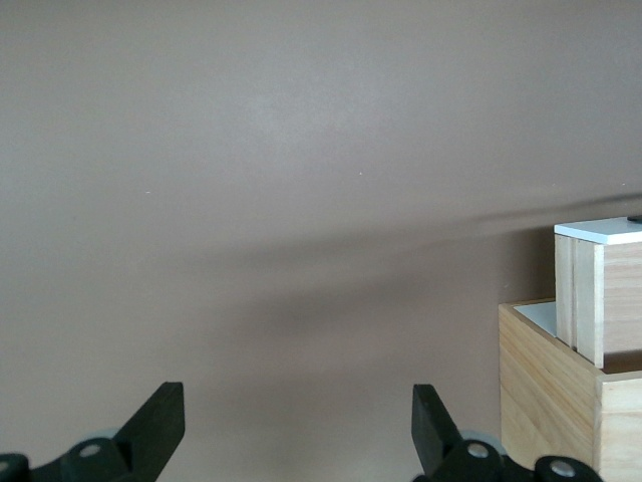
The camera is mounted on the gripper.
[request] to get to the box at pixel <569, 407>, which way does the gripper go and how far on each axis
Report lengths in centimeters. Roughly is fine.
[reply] 26 centimetres right, 13 centimetres down, 23 centimetres forward
